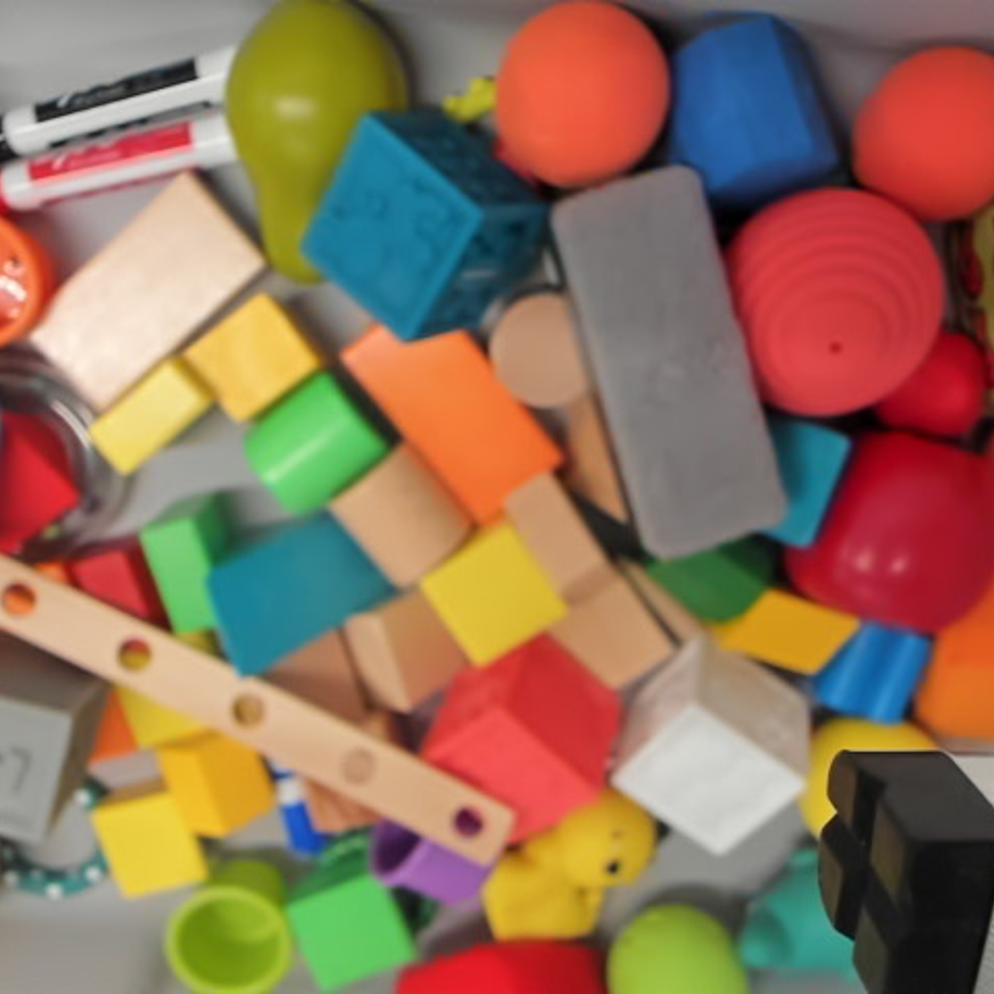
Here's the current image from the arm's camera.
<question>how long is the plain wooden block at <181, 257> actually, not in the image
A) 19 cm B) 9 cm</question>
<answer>B</answer>
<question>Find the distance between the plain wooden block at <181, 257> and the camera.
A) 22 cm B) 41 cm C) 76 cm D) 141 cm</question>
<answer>B</answer>
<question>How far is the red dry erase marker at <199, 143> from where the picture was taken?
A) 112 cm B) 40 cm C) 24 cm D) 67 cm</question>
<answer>B</answer>
